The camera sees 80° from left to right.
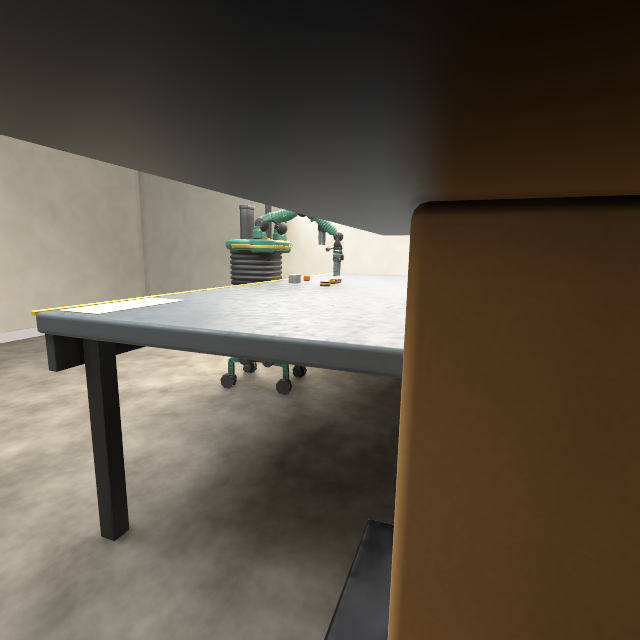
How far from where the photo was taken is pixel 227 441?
2.14 m

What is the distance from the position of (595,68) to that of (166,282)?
23.850ft

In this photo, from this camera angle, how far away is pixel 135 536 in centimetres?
141.4

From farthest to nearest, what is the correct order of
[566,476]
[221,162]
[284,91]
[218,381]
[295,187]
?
1. [218,381]
2. [566,476]
3. [295,187]
4. [221,162]
5. [284,91]

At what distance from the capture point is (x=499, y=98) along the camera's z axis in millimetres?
76

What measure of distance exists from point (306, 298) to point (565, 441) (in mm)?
1536

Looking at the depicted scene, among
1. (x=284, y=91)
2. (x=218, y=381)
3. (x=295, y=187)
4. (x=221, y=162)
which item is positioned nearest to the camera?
(x=284, y=91)

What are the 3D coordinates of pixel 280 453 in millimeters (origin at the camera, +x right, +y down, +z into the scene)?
(-210, 711, 2017)

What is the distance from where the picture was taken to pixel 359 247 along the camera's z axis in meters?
5.44

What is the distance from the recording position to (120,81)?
71mm

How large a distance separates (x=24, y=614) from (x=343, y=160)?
1595 mm

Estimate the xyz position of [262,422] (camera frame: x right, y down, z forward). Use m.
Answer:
(-0.362, 0.645, 2.384)

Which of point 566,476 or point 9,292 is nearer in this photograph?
point 566,476

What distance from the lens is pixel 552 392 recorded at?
204 millimetres

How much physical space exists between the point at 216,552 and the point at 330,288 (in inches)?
55.97

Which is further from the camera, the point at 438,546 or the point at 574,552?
the point at 438,546

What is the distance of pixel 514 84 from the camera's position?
0.228 feet

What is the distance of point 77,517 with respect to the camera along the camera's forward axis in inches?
59.42

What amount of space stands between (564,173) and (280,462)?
6.475 feet

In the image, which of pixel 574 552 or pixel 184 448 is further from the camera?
pixel 184 448

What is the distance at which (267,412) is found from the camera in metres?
2.54

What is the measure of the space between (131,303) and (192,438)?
3.430 ft

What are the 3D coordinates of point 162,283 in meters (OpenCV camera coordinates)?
(-2.822, -0.654, 6.785)
